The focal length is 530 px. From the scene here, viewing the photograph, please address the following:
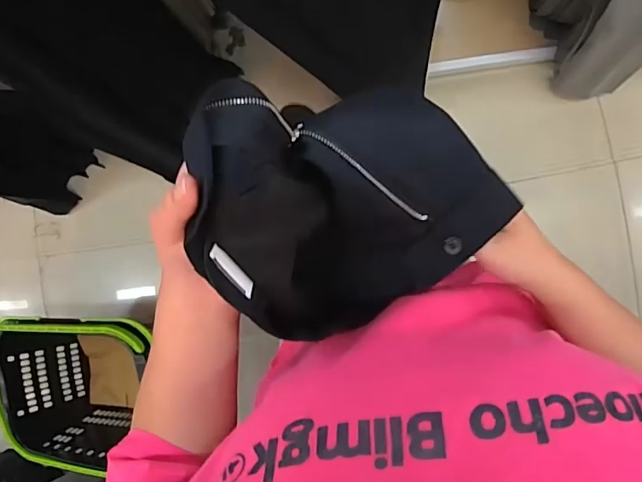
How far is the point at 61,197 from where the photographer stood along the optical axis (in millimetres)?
1593

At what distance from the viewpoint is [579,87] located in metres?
1.177

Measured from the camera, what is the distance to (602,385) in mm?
250

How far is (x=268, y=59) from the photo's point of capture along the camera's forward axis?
155.4cm

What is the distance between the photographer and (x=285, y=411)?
0.927 ft

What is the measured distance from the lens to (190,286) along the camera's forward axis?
320 mm

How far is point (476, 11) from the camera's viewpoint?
1398mm

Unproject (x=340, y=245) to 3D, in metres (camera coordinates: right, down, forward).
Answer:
(0.014, 0.003, 0.381)

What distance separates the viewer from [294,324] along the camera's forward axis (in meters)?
0.366

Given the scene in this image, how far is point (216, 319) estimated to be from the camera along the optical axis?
0.337 metres
